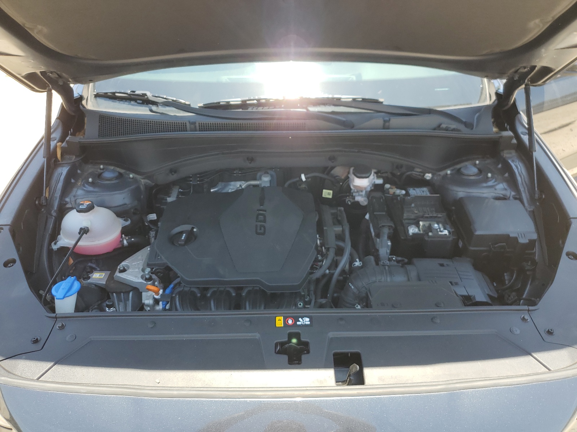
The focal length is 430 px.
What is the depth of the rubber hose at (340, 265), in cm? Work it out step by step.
Edge pixels: (348, 223), (330, 302)
Actual span ≈ 21.3 cm
Span in pixels = √((348 − 330)² + (302 − 223)²) = 81 px
Depth = focal length × actual span / span in pixels = 430 × 21.3 / 81 = 113.1 cm
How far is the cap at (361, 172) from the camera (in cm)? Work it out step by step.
Edge pixels: (352, 171), (372, 171)
Actual span ≈ 6.4 cm
Span in pixels = 372 − 352 = 20 px
Depth = focal length × actual span / span in pixels = 430 × 6.4 / 20 = 137.6 cm
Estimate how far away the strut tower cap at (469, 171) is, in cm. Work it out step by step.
Edge pixels: (458, 171), (480, 171)
Actual span ≈ 6.9 cm
Span in pixels = 480 − 458 = 22 px
Depth = focal length × actual span / span in pixels = 430 × 6.9 / 22 = 134.9 cm
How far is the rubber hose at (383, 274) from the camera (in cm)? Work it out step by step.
Edge pixels: (338, 306), (415, 266)
Actual span ≈ 21.4 cm
Span in pixels = √((415 − 338)² + (306 − 266)²) = 87 px
Depth = focal length × actual span / span in pixels = 430 × 21.4 / 87 = 105.8 cm
